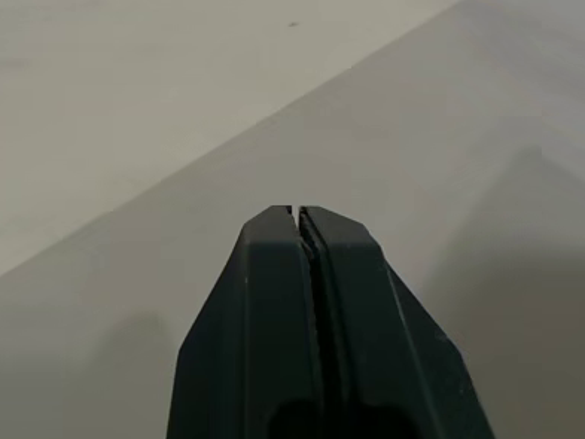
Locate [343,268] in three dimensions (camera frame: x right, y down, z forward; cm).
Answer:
(0.6, 0.6, 7.4)

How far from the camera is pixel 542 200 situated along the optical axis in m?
0.281

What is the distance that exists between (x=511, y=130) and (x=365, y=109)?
8.2 centimetres

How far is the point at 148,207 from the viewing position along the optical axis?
243mm

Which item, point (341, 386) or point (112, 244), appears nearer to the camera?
point (341, 386)

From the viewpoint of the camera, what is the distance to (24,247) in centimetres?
21.6

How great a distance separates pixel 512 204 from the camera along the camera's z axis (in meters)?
0.276

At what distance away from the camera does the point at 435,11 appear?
480mm

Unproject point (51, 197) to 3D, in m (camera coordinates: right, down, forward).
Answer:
(-0.101, -0.009, 0.240)

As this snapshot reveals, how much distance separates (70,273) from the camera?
0.686 ft

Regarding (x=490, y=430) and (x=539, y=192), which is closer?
(x=490, y=430)

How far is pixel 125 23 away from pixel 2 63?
0.094 m

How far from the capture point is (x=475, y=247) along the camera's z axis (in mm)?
248

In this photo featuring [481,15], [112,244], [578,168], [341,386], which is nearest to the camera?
[341,386]

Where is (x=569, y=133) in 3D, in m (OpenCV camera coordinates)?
(0.156, -0.049, 0.339)

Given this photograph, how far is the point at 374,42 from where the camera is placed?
41.1 centimetres

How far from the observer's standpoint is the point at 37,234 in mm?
222

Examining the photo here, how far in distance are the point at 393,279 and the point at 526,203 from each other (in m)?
0.224

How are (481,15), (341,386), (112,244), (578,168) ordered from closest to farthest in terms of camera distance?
(341,386) → (112,244) → (578,168) → (481,15)

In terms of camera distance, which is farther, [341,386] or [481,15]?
[481,15]

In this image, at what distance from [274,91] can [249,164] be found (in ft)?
0.254

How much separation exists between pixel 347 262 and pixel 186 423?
27mm

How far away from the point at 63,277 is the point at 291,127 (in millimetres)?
148
